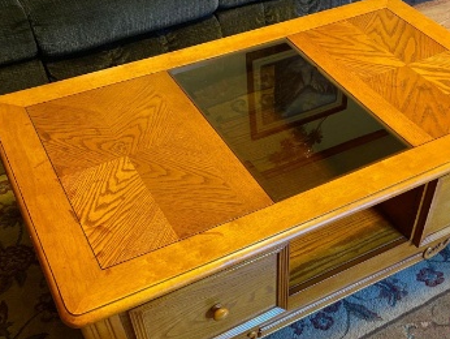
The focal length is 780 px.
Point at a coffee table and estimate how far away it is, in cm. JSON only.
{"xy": [263, 180], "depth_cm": 158.6}
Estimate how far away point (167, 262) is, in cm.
142.1
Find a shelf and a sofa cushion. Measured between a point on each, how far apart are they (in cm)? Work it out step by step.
Shelf: pixel (353, 240), depth ≈ 177.0 cm
Sofa cushion: pixel (134, 50), depth ≈ 234.1 cm
Difference in the image plane ≈ 83.1 cm
Depth difference = 234.1 - 177.0 = 57.1 cm
Total distance = √(difference in the image plane² + depth difference²) = √(83.1² + 57.1²) = 100.8 cm
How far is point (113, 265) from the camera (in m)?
1.418
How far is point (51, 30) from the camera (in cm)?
212.1
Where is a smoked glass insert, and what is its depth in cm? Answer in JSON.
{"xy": [286, 117], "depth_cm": 177.9}
